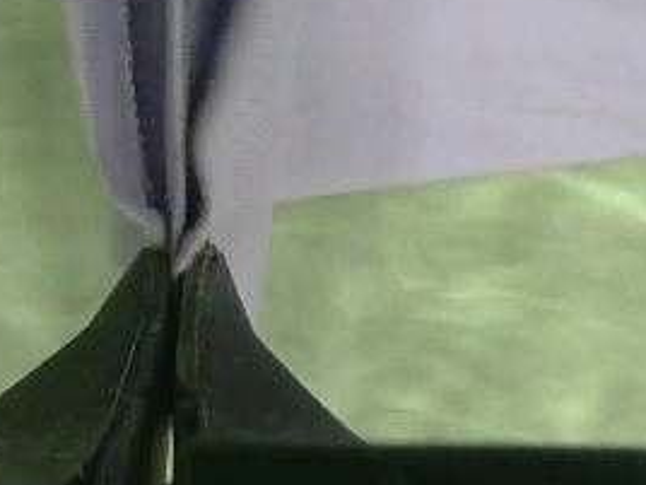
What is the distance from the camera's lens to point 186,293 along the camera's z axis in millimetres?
122

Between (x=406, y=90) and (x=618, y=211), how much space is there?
2.86 inches

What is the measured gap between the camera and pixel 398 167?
0.763 ft

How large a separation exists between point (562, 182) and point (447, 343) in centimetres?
5.3

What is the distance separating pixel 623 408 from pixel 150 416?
23.6cm

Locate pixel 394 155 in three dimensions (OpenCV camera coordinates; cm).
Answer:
(1.7, -2.1, 23.1)

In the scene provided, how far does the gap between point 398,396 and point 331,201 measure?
0.07 m

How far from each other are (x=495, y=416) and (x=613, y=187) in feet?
0.24

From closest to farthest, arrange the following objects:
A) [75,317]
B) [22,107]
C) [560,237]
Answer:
1. [22,107]
2. [75,317]
3. [560,237]

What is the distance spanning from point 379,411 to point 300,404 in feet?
0.60

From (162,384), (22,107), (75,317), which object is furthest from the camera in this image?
(75,317)

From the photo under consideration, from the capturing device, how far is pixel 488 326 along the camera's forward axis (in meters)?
0.27

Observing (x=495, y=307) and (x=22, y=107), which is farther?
(x=495, y=307)

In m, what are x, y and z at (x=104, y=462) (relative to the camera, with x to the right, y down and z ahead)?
(-0.017, 0.017, 0.073)

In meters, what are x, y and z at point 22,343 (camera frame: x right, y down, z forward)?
(-0.072, 0.024, 0.224)

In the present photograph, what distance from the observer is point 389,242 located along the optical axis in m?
0.24

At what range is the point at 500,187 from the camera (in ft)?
0.80

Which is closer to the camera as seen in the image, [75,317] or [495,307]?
[75,317]

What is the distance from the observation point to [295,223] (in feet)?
0.76

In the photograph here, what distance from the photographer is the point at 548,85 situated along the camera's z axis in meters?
0.23

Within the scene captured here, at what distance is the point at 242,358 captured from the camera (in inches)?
3.94

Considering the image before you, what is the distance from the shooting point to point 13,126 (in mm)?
199

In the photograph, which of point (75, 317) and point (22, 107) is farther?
point (75, 317)
